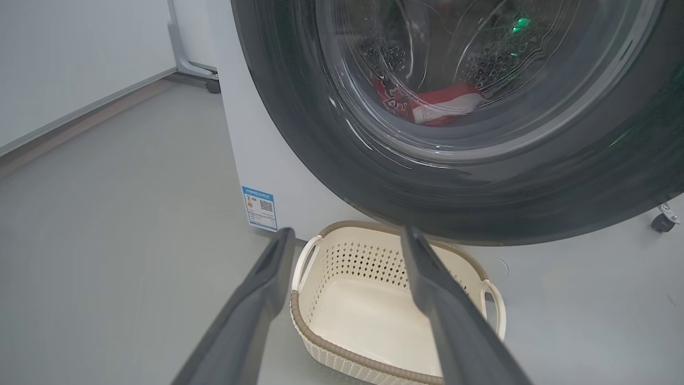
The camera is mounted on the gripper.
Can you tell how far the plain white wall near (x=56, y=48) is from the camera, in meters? 0.571 m
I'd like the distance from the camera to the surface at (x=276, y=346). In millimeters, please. 395 mm
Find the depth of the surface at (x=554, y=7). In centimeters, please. 21.8 cm
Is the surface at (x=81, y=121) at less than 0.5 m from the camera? No
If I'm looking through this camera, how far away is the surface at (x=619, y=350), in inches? 17.7 in
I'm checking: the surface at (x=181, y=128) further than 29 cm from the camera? Yes
